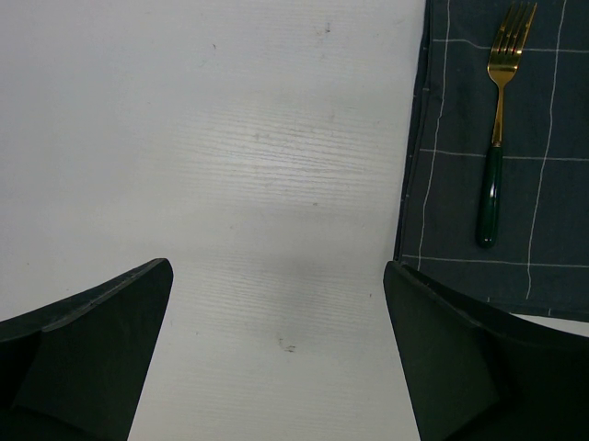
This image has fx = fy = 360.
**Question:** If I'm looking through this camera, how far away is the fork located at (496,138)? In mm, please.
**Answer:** 291 millimetres

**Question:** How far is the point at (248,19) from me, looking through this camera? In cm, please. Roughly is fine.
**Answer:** 30 centimetres

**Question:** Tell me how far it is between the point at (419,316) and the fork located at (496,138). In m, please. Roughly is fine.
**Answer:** 0.24 metres

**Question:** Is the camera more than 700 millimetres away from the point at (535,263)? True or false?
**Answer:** false

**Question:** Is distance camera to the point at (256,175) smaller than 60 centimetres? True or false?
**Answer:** true

